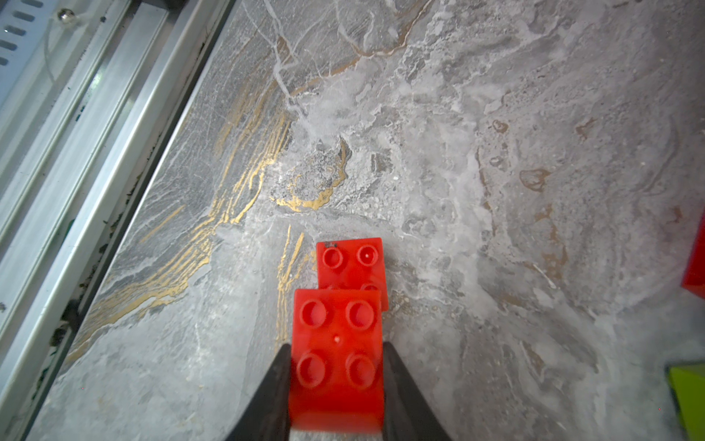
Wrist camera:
1. In this camera frame, is the red square lego brick at x=335, y=324 above or below where the gripper is pointing, i.e. should it move up or down?
[a] up
[b] down
a
